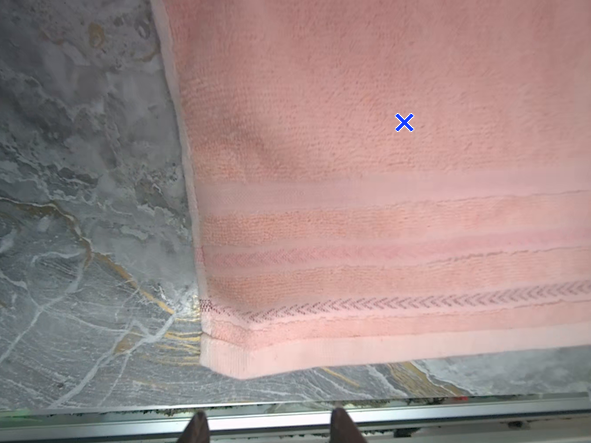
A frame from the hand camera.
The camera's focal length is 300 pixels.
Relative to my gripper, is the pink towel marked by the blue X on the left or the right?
Right
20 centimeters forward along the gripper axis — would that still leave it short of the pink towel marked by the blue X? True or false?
False
